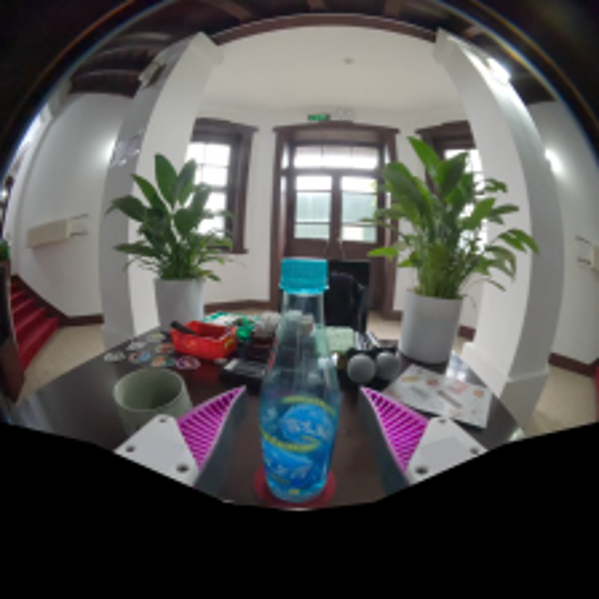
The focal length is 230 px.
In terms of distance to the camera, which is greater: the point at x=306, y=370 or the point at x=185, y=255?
The point at x=185, y=255
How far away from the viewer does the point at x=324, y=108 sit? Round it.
Approx. 2.8m
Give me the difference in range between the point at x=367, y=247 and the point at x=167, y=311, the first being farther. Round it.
Approx. 2.9m
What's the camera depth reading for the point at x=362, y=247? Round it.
Approx. 3.5m
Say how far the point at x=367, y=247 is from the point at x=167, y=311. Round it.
Approx. 3.3m
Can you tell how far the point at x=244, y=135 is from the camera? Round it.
Approx. 3.0m
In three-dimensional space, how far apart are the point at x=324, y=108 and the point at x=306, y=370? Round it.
Approx. 4.0m
